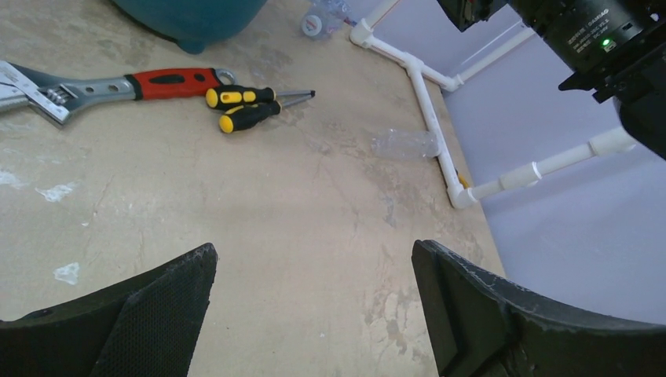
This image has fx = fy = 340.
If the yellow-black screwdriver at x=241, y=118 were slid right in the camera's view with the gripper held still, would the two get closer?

yes

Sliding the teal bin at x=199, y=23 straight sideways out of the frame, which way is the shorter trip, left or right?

left

